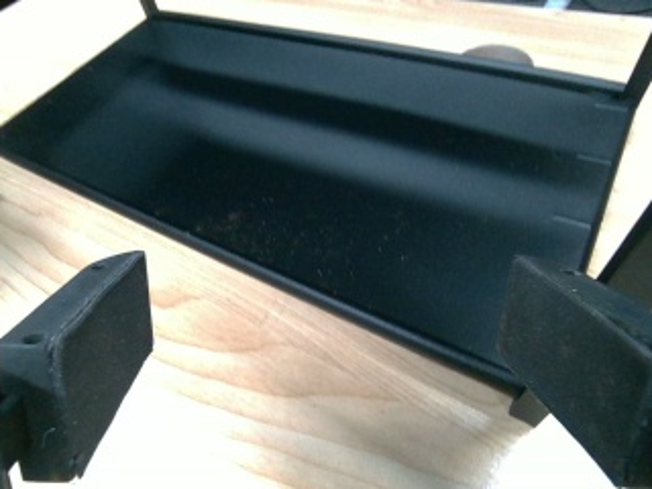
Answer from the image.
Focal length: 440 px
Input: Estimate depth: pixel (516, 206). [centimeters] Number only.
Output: 20.0
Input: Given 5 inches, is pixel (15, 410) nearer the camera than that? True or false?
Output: true
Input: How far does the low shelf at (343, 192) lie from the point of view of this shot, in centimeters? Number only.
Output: 21.4
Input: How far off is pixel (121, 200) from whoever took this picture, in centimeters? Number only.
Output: 22.6
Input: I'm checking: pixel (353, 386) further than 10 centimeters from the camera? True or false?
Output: true
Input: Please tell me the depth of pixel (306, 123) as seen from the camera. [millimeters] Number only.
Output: 247
